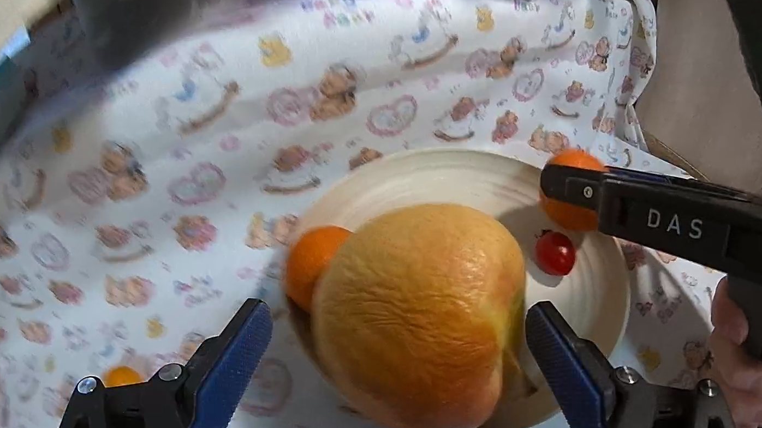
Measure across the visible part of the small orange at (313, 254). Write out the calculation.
True size ≈ 4.2 cm
Edge pixels: (290, 298), (329, 225)
Apparent size = √((329 - 290)² + (298 - 225)²) = 83 px
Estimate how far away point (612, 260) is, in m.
0.17
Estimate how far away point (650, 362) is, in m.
0.14
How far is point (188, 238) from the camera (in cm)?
19.9
